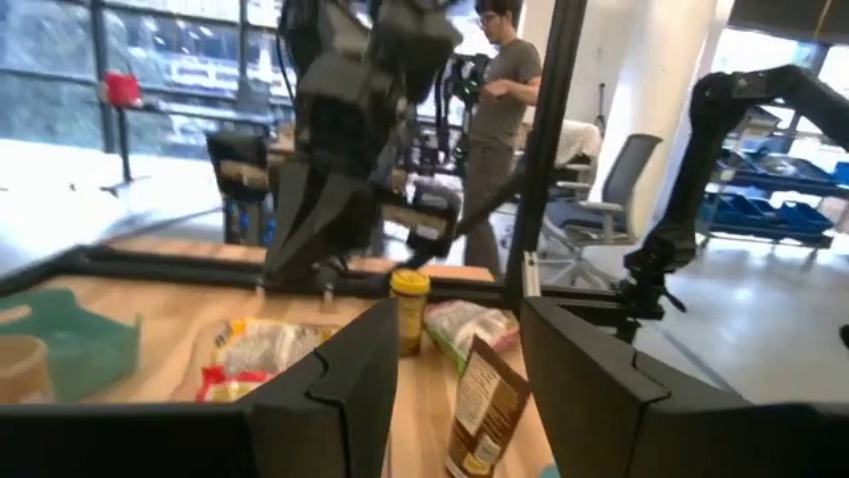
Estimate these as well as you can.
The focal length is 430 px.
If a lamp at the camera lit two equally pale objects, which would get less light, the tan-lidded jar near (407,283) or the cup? The tan-lidded jar
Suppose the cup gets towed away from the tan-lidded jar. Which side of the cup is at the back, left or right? Right
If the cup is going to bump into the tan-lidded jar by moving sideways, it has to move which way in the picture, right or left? Right
